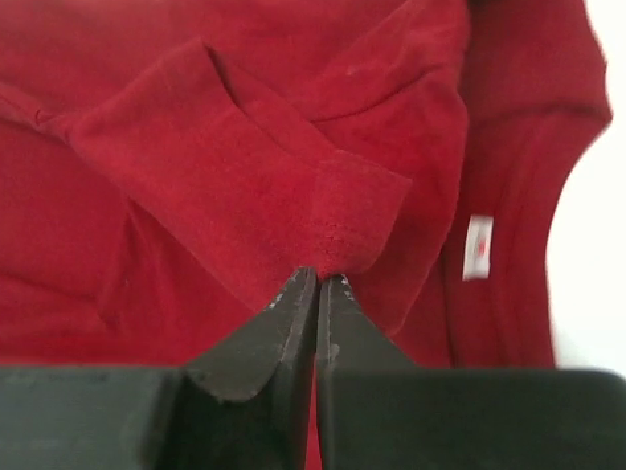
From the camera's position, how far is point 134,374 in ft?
0.117

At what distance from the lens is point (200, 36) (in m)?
0.291

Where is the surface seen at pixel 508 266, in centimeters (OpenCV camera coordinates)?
(9.5, 1.5, 24.7)

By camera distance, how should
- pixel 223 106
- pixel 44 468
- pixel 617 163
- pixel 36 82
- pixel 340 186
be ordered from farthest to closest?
1. pixel 36 82
2. pixel 223 106
3. pixel 617 163
4. pixel 340 186
5. pixel 44 468

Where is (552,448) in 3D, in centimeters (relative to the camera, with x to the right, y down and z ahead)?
(1.5, 1.3, 3.2)

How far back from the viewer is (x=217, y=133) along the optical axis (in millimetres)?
262

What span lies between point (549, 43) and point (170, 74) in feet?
0.620

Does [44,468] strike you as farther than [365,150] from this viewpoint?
No

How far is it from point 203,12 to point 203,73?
0.047 m

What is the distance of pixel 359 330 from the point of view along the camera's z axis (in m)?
0.099

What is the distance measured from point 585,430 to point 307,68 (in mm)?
258

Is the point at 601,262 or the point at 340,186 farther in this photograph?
the point at 601,262

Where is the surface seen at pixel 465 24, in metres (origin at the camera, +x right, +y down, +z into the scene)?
(0.068, -0.094, 0.226)

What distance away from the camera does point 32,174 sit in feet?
1.157

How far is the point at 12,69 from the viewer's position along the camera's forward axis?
1.102 ft

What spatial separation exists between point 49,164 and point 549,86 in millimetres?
306

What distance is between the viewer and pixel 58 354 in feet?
1.138

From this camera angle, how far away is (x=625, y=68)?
0.729 feet

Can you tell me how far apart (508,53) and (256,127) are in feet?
0.417

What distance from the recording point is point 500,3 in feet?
0.785

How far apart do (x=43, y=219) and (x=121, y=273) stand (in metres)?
0.072

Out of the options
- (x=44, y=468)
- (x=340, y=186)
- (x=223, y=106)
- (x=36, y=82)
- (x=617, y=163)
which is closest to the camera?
(x=44, y=468)

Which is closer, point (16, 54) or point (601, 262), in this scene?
point (601, 262)
